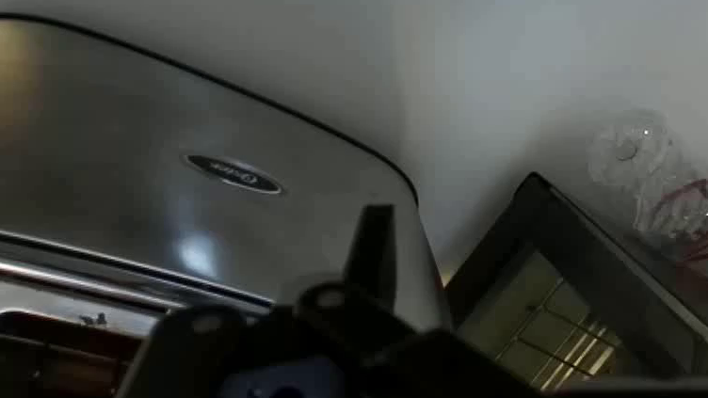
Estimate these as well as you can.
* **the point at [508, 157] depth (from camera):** 41.9 cm
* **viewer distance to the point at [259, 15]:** 35.6 cm
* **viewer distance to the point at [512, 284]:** 40.9 cm
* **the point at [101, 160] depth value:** 26.2 cm
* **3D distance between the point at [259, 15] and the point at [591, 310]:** 23.1 cm
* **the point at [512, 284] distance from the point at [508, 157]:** 7.8 cm
